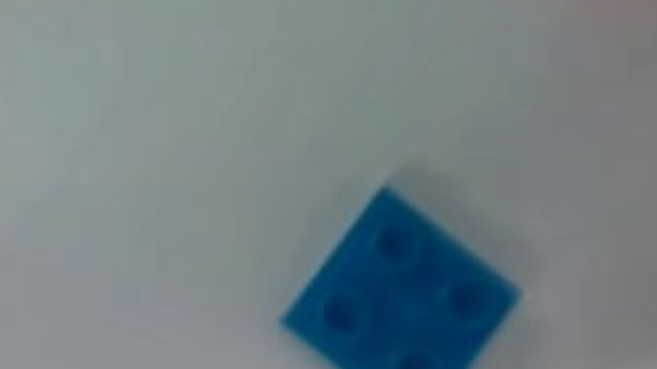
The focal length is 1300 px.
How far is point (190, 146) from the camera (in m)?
0.25
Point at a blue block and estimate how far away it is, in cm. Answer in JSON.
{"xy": [402, 307], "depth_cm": 23.4}
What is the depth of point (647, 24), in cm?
25.1
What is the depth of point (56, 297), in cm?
24.1
